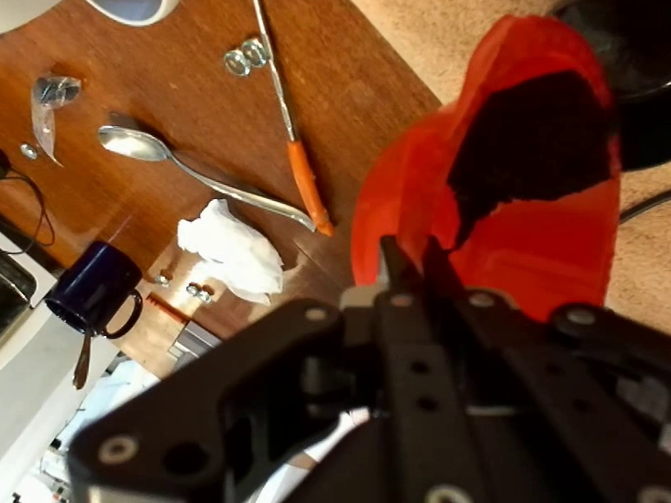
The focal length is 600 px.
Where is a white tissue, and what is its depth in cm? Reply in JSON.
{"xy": [238, 251], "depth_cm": 57.5}
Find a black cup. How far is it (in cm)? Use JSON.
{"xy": [96, 284], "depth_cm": 76.7}
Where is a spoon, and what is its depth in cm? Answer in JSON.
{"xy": [132, 143], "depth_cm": 52.9}
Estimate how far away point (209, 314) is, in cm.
80.9
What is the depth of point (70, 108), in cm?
57.6
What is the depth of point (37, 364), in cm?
184.0
